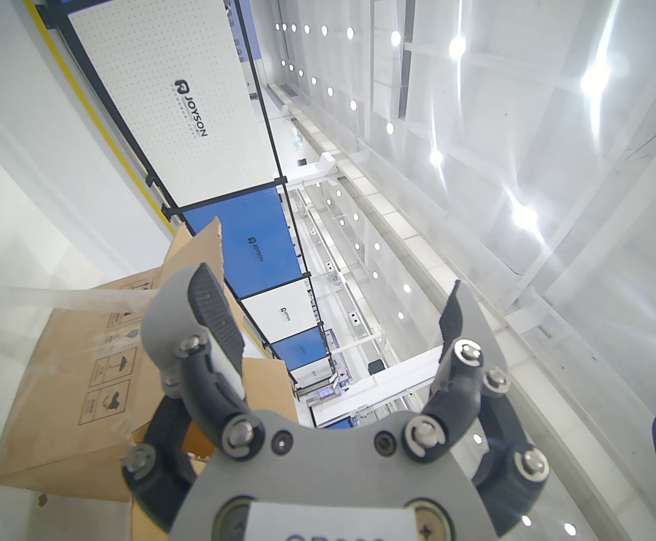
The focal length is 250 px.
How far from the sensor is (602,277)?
3.043 metres

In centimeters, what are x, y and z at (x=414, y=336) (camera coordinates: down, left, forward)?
(178.5, -217.1, 660.6)

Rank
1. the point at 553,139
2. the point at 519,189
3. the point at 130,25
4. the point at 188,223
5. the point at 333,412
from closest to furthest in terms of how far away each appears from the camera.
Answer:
the point at 130,25 → the point at 188,223 → the point at 553,139 → the point at 519,189 → the point at 333,412

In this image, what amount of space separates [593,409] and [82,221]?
6.498 meters

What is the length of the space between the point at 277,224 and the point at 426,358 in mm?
4383

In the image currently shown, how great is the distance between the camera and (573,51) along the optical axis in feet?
7.936

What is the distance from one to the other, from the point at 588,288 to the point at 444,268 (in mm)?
2673

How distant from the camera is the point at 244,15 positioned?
1.617m

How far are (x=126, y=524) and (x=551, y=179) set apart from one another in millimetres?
4946

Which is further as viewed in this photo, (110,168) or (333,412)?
(333,412)

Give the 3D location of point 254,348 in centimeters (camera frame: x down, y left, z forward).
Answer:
(129.0, 131.4, 402.2)

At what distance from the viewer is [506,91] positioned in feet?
11.421

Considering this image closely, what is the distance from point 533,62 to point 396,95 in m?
3.024

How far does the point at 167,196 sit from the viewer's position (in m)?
2.244

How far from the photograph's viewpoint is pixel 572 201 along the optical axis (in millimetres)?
3230

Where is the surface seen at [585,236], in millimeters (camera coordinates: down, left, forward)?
(-474, -3499, 3202)

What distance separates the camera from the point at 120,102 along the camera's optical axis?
5.462 feet

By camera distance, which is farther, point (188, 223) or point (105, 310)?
point (188, 223)

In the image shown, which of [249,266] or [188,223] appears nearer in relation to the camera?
[188,223]

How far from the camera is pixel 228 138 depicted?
82.09 inches

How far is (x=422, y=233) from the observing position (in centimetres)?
627.2

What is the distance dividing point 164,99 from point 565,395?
21.847ft

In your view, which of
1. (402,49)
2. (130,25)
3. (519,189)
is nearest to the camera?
(130,25)
